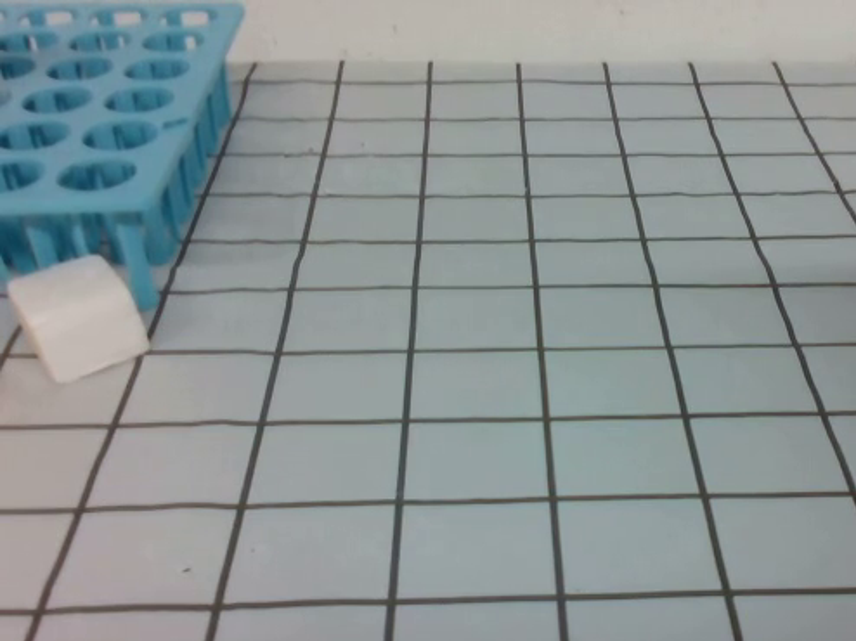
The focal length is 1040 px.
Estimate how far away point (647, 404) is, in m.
0.376
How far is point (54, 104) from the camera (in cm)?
43.1
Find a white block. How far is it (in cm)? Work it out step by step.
Location: (75, 307)
Edges: (59, 264), (98, 367)
Size in pixels = √((98 - 59)² + (367 - 264)²) = 110 px
Physical size ≈ 3.8 cm
Depth = focal length · physical size / size in pixels = 1040 · 3.8 / 110 = 35.9 cm
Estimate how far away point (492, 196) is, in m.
0.482
